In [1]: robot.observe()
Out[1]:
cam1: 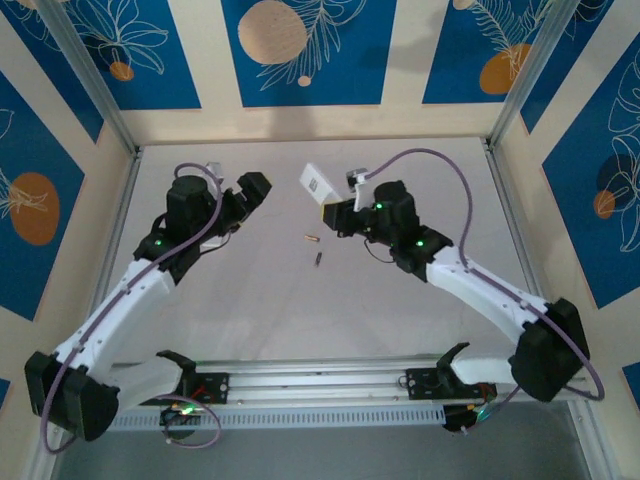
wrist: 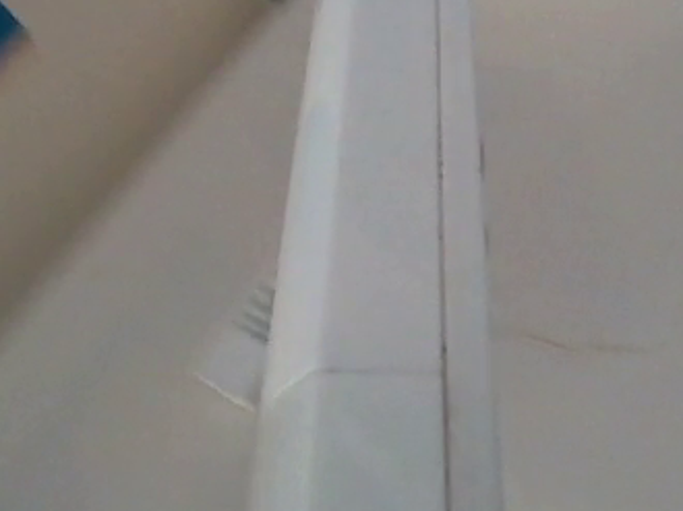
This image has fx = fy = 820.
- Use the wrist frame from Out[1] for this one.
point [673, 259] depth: 40 centimetres.
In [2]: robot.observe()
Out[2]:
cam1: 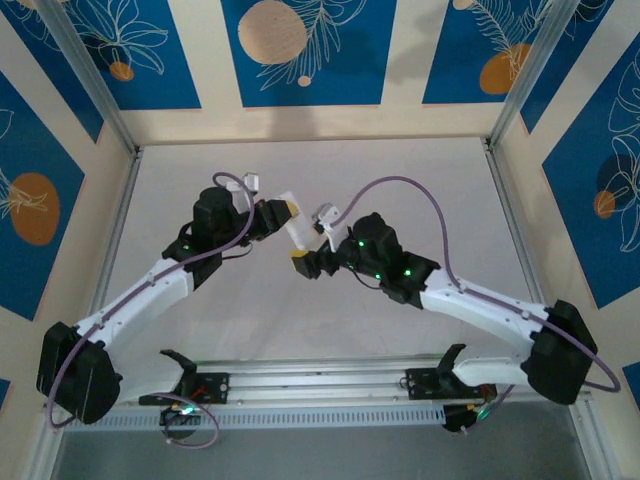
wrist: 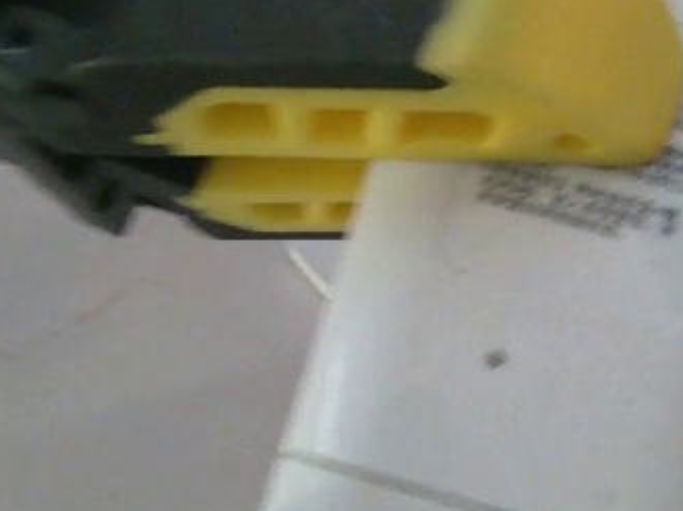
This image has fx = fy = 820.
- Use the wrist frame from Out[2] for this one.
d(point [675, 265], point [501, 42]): 4 centimetres.
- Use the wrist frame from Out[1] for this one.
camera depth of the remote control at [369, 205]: 6 centimetres.
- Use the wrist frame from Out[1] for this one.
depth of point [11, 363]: 62 centimetres.
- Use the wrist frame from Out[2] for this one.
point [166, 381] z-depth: 42 centimetres.
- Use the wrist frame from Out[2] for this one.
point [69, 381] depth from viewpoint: 43 centimetres.
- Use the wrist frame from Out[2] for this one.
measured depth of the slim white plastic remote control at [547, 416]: 9 centimetres.
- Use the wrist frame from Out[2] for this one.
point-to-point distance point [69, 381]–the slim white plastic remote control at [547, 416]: 38 centimetres.
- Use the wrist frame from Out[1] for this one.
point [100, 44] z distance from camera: 74 centimetres.
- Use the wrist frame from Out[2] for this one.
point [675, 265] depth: 10 centimetres.
